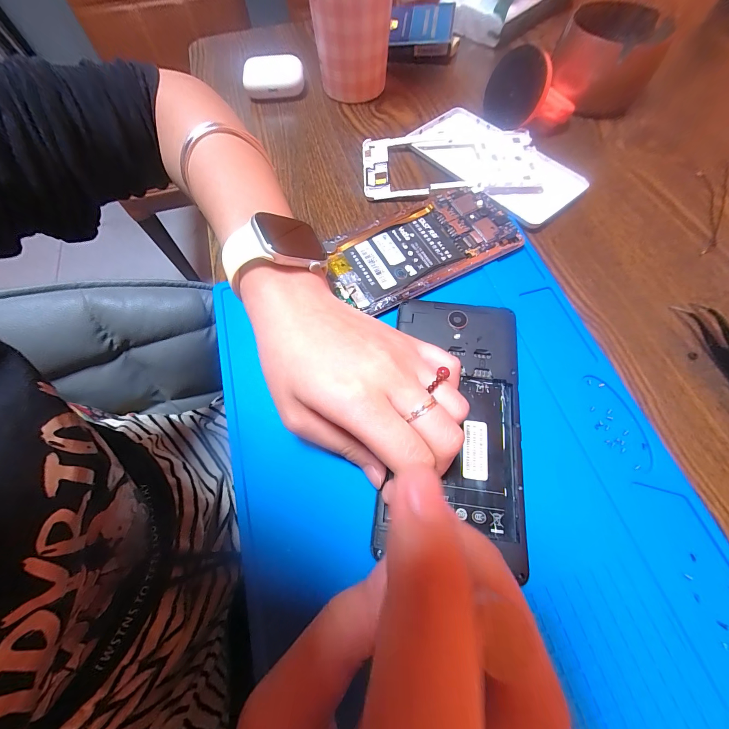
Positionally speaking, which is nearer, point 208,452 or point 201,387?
point 208,452

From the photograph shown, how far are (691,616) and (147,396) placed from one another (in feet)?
1.994

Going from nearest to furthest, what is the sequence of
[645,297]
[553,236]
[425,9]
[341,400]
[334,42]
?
[341,400], [645,297], [553,236], [334,42], [425,9]

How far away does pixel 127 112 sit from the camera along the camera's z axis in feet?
0.694

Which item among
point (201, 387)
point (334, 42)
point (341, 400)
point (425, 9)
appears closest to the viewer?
point (341, 400)

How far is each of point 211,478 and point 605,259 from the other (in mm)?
455

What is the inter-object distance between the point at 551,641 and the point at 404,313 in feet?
0.579

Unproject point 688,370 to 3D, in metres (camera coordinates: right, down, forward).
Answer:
(0.198, 0.004, 0.192)

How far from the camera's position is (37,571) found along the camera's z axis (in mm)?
148

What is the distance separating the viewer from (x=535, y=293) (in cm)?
21.3

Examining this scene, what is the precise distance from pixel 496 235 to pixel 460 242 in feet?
0.082

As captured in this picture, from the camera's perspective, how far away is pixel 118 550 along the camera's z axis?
0.753 ft

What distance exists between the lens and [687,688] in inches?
5.23

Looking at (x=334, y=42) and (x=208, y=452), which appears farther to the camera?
(x=208, y=452)

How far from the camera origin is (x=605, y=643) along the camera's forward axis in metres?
0.139

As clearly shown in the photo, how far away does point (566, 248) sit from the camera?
0.233 meters

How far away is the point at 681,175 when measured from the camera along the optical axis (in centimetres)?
26.0

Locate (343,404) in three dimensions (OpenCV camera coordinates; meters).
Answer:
(-0.009, 0.017, 0.130)

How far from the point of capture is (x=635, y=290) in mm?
215

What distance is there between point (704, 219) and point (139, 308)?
23.42 inches

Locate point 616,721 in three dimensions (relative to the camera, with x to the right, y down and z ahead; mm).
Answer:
(104, 148, 130)

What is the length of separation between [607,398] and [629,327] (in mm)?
58
